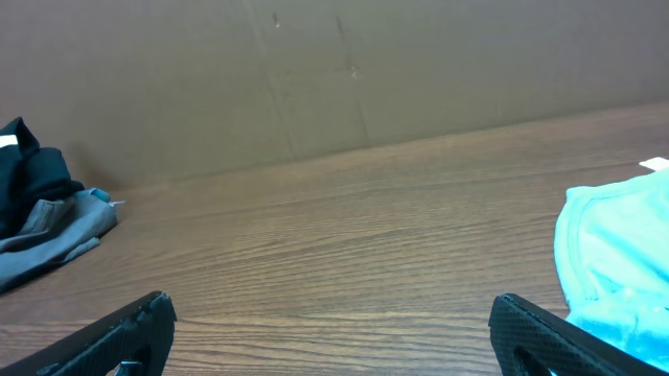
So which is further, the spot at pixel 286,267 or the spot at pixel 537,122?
the spot at pixel 537,122
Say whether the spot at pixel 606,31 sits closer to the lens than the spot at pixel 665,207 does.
no
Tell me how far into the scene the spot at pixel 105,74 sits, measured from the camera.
64.1 centimetres
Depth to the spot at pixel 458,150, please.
53.7 centimetres
